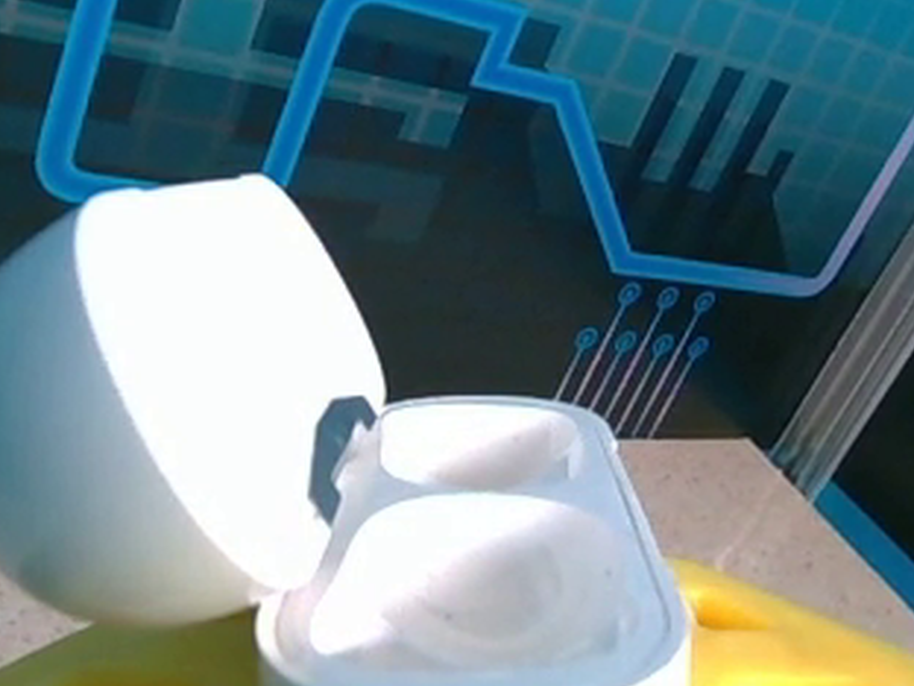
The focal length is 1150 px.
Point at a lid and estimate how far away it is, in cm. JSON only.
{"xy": [142, 382], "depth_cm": 5.9}
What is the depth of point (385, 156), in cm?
63.9
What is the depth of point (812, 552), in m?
0.827
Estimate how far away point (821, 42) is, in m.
0.748
